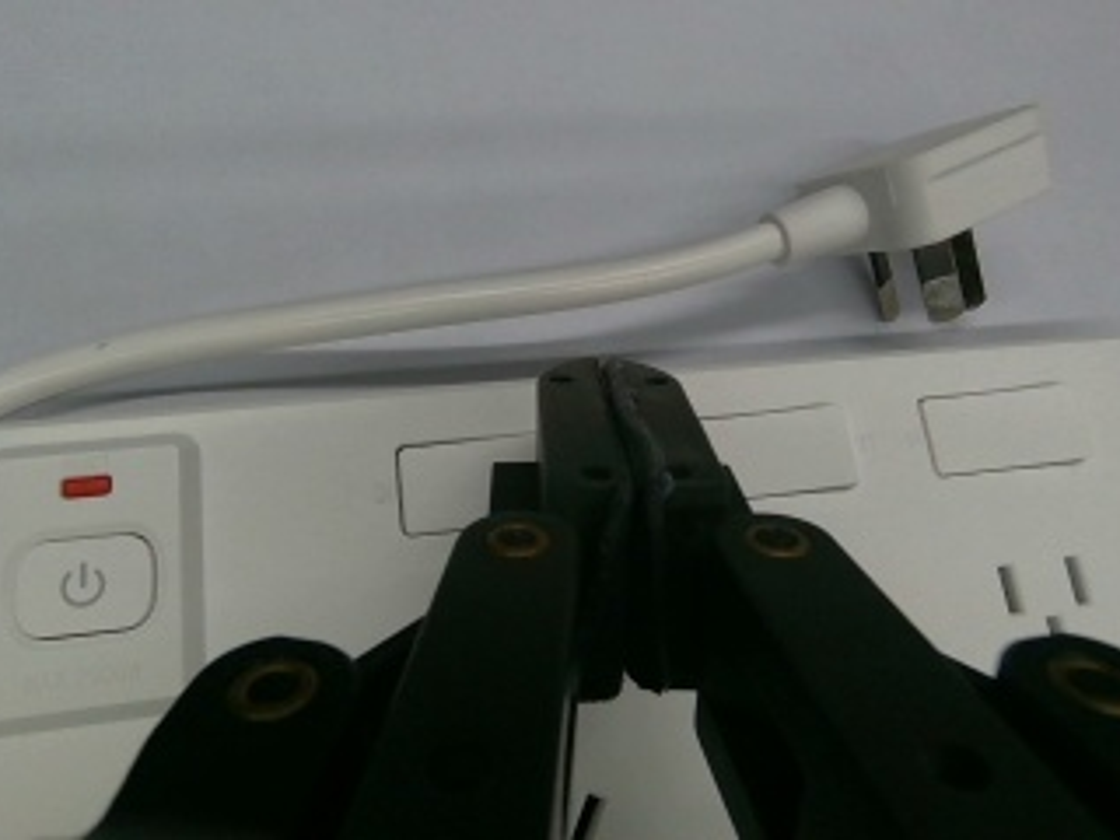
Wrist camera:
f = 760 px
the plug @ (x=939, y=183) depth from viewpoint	5 inches.
